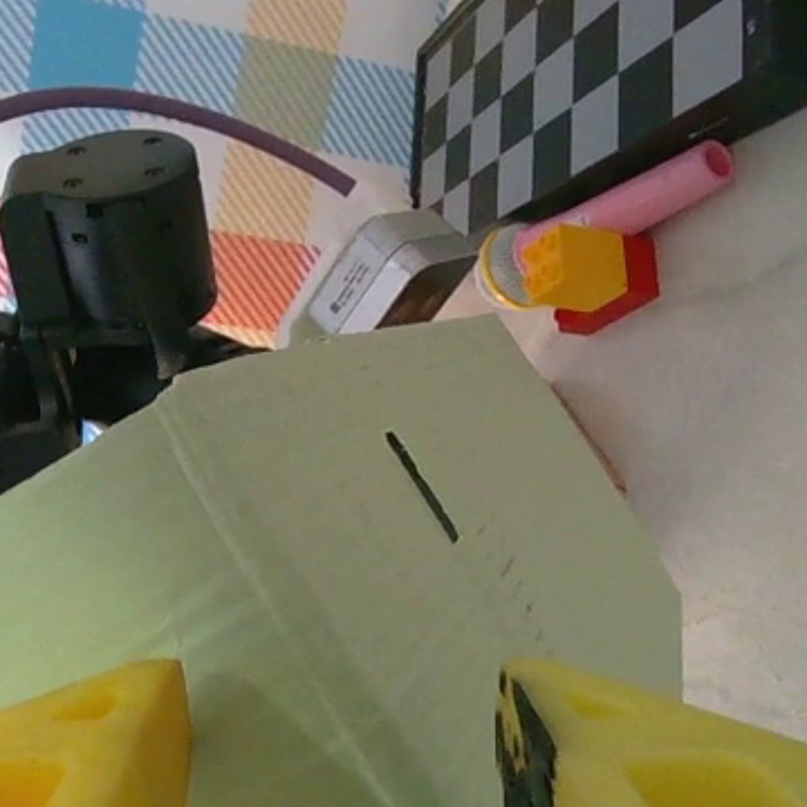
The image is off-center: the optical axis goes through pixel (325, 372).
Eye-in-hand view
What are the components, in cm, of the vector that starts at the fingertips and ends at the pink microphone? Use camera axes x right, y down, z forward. 15.1, -11.7, 34.3
